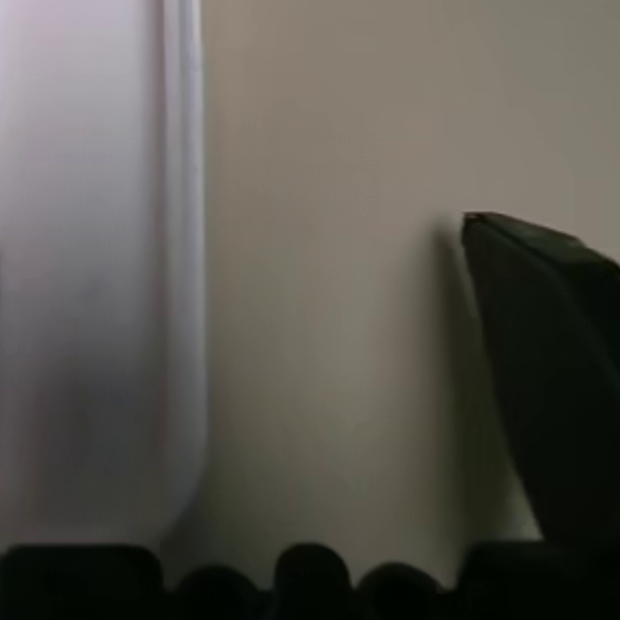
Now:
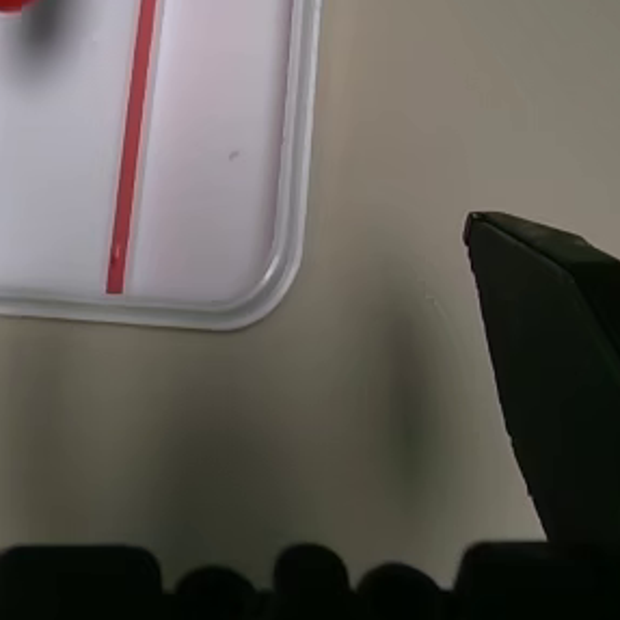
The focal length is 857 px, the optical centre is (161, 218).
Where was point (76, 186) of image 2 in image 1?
out of view
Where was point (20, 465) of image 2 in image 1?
out of view
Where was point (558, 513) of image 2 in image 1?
on the gripper
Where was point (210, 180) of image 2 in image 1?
[63, 328]
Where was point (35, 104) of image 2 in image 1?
out of view
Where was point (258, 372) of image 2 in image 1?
out of view
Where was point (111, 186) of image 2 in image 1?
out of view
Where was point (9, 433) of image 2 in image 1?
out of view
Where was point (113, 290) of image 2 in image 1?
out of view
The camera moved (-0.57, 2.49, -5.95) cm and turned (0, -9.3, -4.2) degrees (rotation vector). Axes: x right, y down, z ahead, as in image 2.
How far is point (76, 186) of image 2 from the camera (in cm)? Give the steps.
In image 1: out of view, so can't triangulate
Depth by eye ≈ 19.5 cm
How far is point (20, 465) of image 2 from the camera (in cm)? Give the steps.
In image 1: out of view, so can't triangulate
Depth by eye ≈ 18.3 cm
